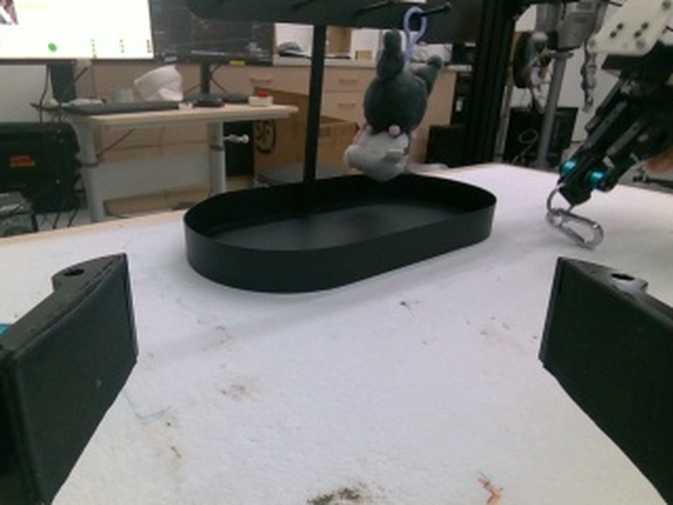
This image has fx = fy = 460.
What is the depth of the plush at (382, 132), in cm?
41.6
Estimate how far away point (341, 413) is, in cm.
19.7
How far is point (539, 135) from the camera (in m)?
3.51
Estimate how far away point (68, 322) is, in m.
0.07
